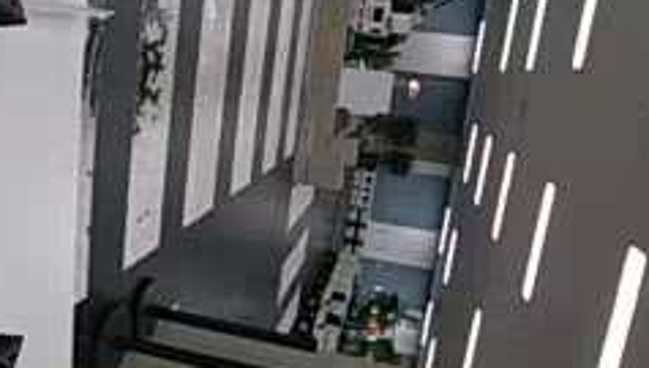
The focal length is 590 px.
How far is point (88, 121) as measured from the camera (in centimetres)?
207.1

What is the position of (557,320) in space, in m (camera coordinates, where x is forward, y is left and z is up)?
(5.425, -1.963, -1.172)

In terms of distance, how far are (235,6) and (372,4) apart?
5593 millimetres

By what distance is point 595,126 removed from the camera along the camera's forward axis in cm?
537.8

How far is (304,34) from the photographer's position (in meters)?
6.040

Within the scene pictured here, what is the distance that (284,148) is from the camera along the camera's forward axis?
6.061 metres

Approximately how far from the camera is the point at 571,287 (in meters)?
5.267

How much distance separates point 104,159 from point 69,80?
1749 millimetres

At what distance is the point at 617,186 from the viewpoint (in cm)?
463.3

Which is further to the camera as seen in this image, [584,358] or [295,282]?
[295,282]

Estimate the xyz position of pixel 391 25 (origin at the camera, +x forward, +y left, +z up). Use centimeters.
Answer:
(929.2, -97.9, 242.8)

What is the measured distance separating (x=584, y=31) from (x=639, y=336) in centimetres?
334.0

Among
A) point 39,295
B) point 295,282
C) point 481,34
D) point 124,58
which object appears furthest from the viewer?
point 481,34

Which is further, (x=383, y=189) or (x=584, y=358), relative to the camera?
(x=383, y=189)

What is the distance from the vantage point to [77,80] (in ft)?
2.041

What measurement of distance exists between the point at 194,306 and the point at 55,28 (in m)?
3.418

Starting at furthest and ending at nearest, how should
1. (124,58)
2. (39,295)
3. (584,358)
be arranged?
(584,358) → (124,58) → (39,295)

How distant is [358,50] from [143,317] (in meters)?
7.647

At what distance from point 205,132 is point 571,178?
3773 millimetres

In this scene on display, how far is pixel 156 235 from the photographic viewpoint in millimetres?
2933

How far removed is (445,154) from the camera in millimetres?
14486

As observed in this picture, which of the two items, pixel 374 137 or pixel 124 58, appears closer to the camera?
pixel 124 58

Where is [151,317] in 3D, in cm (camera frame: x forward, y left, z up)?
(292.9, 88.6, -68.4)
